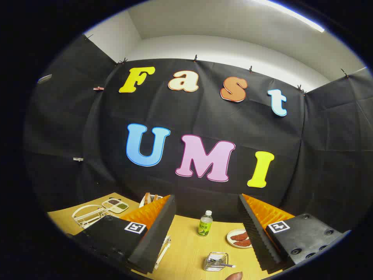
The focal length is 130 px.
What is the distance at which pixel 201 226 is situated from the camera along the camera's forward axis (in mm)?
474

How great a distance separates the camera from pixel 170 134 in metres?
0.825

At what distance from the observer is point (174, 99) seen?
851mm

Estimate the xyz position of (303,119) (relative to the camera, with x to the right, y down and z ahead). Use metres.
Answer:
(0.978, -0.226, 0.732)

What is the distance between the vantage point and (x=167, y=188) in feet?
2.604

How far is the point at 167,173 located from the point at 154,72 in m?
0.902

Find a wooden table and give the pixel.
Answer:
(186,241)

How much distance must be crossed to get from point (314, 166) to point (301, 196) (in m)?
0.283

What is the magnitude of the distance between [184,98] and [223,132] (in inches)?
15.06

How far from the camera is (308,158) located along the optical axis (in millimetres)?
619

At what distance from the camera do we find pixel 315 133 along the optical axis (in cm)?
60.0

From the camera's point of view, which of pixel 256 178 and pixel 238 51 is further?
pixel 238 51

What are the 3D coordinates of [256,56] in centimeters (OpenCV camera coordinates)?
(64.3, -99.5, 87.5)

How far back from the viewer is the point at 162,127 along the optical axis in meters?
0.835

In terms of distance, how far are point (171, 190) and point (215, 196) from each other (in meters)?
0.293

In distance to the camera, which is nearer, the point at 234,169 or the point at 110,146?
the point at 234,169

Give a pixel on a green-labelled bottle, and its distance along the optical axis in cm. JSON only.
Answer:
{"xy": [205, 223], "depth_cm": 47.1}

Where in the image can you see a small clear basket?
[215,261]

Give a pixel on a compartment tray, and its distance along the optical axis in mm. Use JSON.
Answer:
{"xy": [114, 205], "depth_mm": 619}

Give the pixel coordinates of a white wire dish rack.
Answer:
[87,217]

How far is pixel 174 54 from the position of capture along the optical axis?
96.3 cm

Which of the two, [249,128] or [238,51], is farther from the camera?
[238,51]
